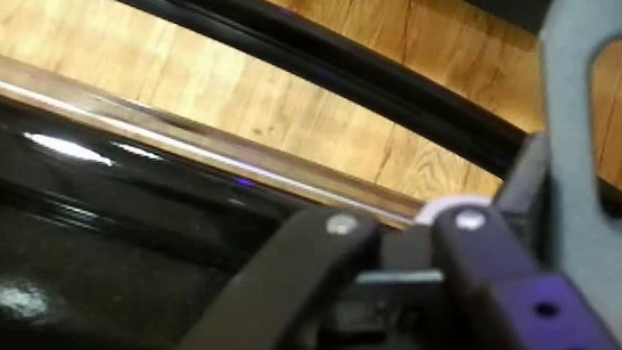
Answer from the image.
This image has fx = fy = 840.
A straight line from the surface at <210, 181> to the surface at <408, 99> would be 0.112 meters long.
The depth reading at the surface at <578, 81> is 0.143 meters.
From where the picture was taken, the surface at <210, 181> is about 0.263 meters away.
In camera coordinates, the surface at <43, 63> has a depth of 1.161 meters.
